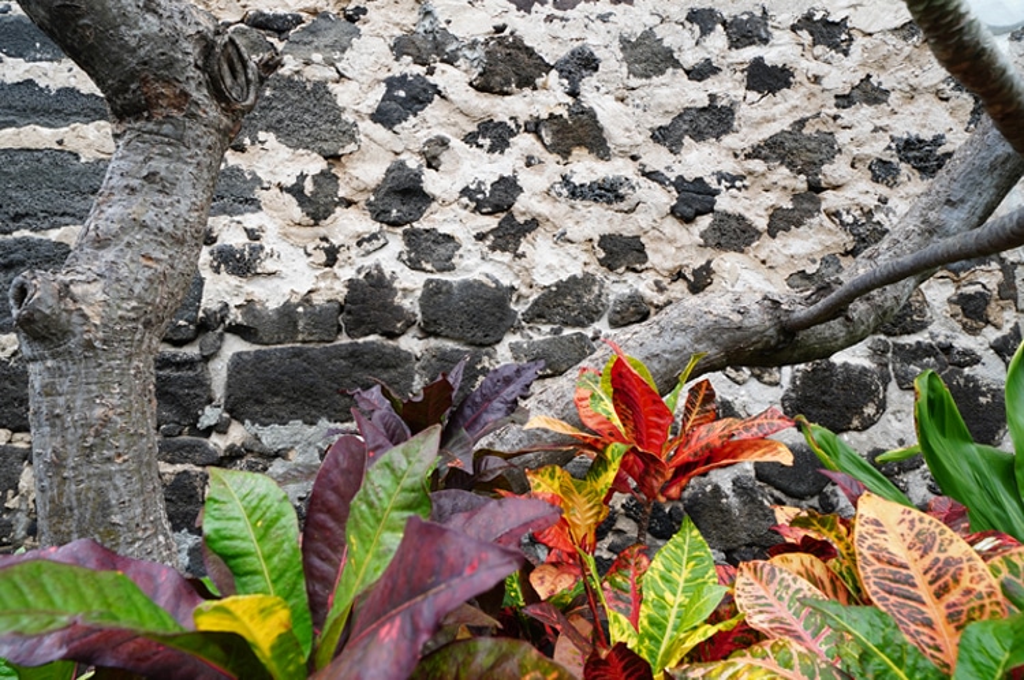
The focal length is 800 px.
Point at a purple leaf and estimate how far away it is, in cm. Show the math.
Location: (329, 522)
Edges: (313, 626), (347, 437)
Size in the image = sqrt((347 - 313)^2 + (626 - 437)^2) = 192 px
True size: about 19.5 cm
Distance from the camera = focal length * true size / size in the image = 800 * 19.5 / 192 = 81.2 cm
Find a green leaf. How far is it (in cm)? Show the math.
Location: (380, 525)
Edges: (317, 667), (426, 429)
Size in the image = sqrt((426 - 317)^2 + (667 - 429)^2) = 262 px
True size: about 24.6 cm
Distance from the camera = focal length * true size / size in the image = 800 * 24.6 / 262 = 75.1 cm
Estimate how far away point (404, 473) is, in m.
0.771
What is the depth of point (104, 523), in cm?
118.8
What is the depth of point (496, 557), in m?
0.572
